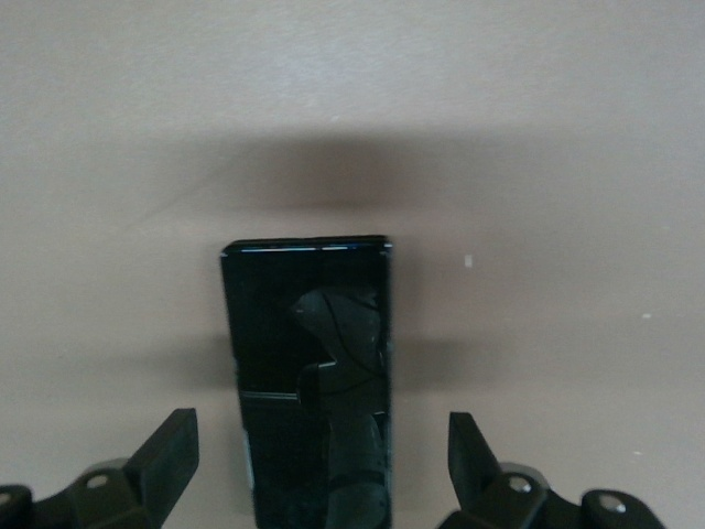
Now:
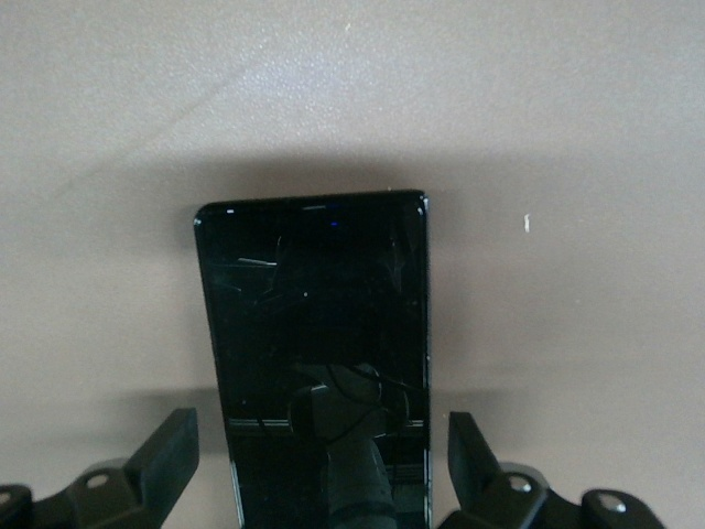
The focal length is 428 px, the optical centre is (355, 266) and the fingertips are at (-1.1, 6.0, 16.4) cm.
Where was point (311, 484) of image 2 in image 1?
[314, 450]
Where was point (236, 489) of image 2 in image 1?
[247, 451]
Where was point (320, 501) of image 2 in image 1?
[321, 467]
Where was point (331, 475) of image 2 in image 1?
[331, 444]
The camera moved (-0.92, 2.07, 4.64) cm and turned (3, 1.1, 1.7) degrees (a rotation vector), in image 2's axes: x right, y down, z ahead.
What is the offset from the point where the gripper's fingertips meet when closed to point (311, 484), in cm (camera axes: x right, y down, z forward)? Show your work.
In image 1: (314, 450)
Lens distortion: small
With the camera's turn undone = (314, 450) rotated by (-3, -1.1, -1.7) degrees = (311, 479)
Disparity in y = 479 - 484 = -5 px, too small to triangulate
Depth ~ 14.5 cm
Right of the camera = (x - centre x) * depth / focal length = (311 - 355) * 14.5 / 428 = -1.5 cm
Down from the camera = (y - centre y) * depth / focal length = (484 - 266) * 14.5 / 428 = 7.4 cm
From the fingertips = (right, down, depth) - fingertips = (-1.5, 7.4, 14.5) - (-1.1, 6.0, 16.4) = (-0.4, 1.4, -1.9) cm
If I closed now, would that point be between the fingertips? maybe
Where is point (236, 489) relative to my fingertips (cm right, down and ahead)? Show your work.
In image 1: (247, 451)
Lens distortion: small
With the camera's turn undone = (247, 451) rotated by (-3, -1.1, -1.7) degrees = (241, 483)
Disparity in y = 483 - 489 = -6 px, too small to triangulate
Depth ~ 14.8 cm
Right of the camera = (x - centre x) * depth / focal length = (236 - 355) * 14.8 / 428 = -4.1 cm
Down from the camera = (y - centre y) * depth / focal length = (489 - 266) * 14.8 / 428 = 7.7 cm
From the fingertips = (right, down, depth) - fingertips = (-4.1, 7.7, 14.8) - (-1.1, 6.0, 16.4) = (-3.0, 1.7, -1.6) cm
If I closed now, would that point be between the fingertips? maybe
